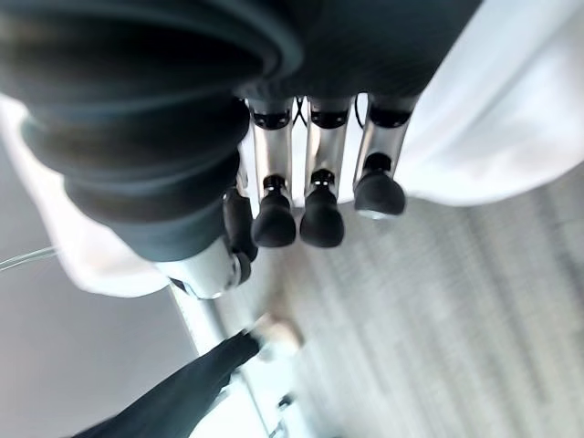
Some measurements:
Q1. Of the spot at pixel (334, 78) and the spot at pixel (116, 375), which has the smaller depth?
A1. The spot at pixel (334, 78).

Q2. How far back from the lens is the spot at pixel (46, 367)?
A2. 87cm.

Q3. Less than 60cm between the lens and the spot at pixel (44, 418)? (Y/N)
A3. N

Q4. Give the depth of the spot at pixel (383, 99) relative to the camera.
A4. It's 10cm away.

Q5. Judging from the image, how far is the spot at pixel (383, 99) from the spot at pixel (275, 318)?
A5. I'd say 109cm.

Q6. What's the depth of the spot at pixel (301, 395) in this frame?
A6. Somewhere near 116cm.

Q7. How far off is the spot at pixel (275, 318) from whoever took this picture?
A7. It's roughly 112cm from the lens.

